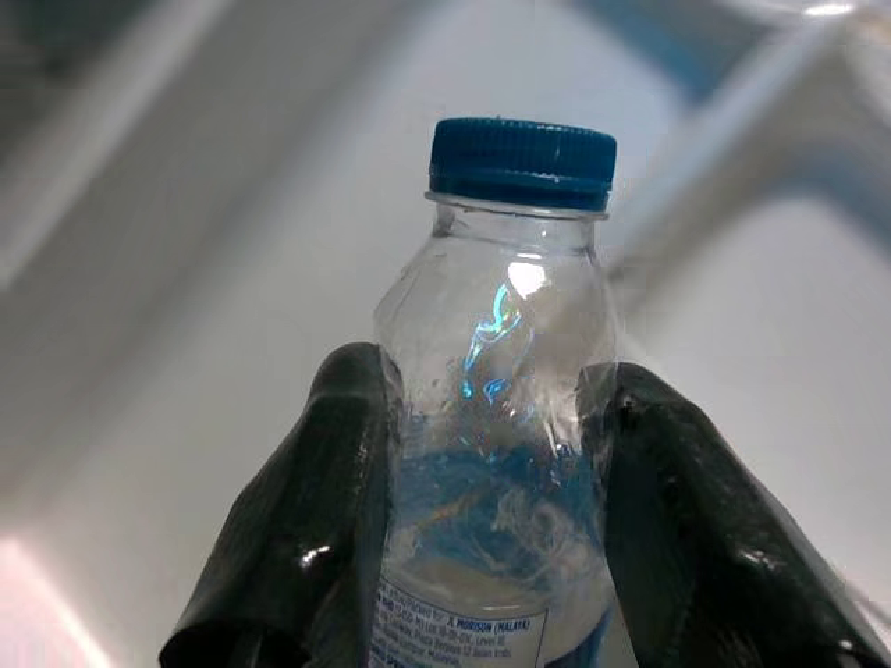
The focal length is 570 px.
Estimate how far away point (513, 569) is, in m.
0.08
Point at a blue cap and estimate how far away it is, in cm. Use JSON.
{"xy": [519, 162], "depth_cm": 7.6}
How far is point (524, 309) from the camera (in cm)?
8.6
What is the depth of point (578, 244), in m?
0.09
